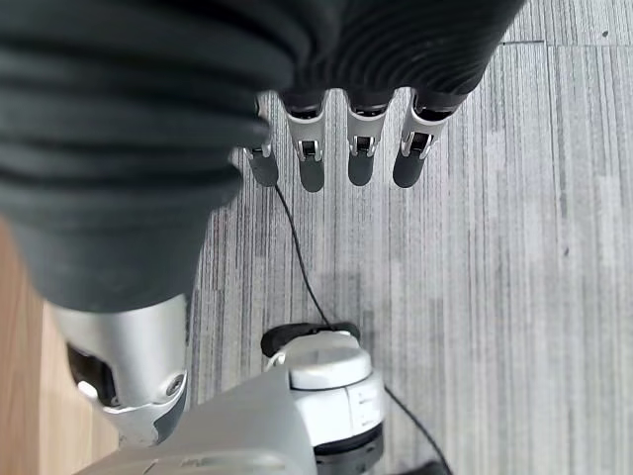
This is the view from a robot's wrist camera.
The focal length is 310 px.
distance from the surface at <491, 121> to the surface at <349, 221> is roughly 322 mm
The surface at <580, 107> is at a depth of 569 mm.
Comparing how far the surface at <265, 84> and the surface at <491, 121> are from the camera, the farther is the surface at <491, 121>.
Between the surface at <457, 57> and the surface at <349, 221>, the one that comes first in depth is the surface at <457, 57>.
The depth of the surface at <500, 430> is 547 mm.
